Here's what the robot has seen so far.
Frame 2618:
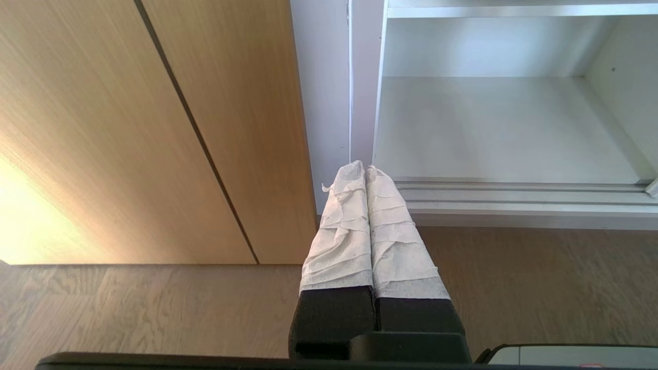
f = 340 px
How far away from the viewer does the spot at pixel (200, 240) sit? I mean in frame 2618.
743 mm
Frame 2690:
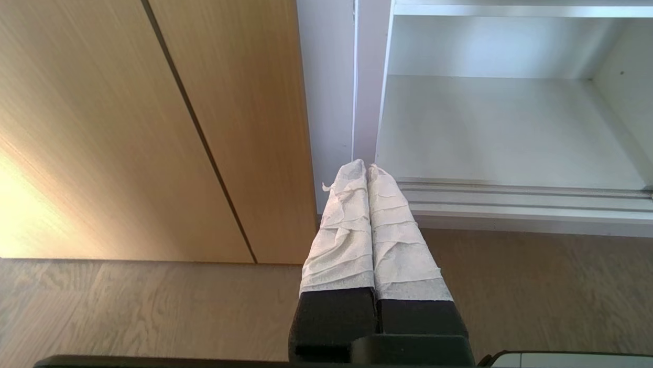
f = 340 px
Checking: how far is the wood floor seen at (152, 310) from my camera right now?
777 mm
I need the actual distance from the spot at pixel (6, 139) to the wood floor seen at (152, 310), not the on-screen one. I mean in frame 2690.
442 mm
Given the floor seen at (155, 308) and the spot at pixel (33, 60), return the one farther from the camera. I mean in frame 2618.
the floor seen at (155, 308)
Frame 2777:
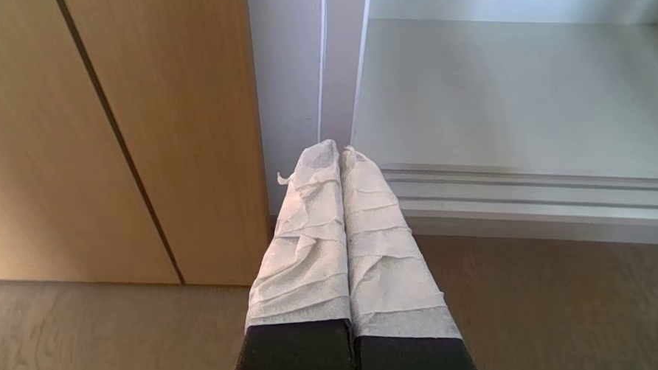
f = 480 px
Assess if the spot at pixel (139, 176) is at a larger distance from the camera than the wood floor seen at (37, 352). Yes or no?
no
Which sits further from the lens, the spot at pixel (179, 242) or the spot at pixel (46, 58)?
the spot at pixel (179, 242)
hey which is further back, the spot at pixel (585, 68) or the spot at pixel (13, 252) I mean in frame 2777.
the spot at pixel (585, 68)
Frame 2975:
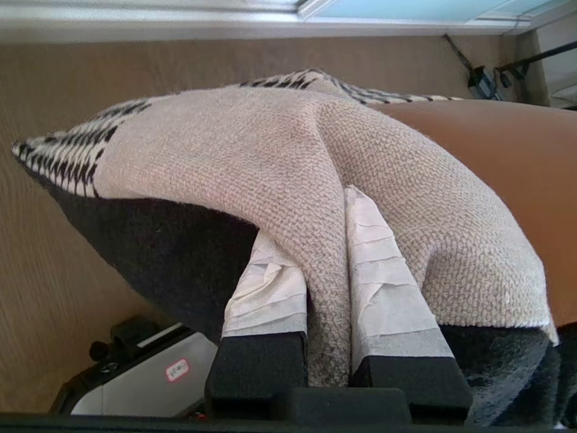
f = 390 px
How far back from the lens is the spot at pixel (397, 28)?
1239 mm
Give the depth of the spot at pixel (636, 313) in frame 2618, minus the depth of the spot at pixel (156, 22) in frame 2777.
309 mm
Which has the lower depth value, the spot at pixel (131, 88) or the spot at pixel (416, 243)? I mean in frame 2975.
the spot at pixel (416, 243)
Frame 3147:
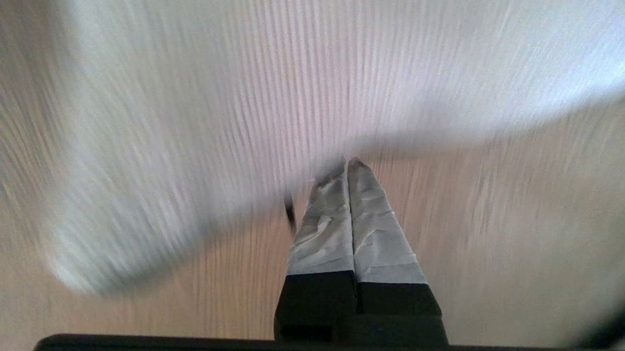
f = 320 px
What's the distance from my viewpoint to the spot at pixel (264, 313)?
375 mm
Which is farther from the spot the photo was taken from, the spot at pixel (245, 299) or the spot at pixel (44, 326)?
the spot at pixel (245, 299)
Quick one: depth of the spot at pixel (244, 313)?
363 mm
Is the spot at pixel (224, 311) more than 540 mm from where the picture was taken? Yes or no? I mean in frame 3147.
no
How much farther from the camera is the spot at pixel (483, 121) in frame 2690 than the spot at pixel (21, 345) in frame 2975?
398 mm
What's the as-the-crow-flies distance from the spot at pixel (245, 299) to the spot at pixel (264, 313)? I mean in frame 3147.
36 mm
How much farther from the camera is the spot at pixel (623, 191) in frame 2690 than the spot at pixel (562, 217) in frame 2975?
657 mm
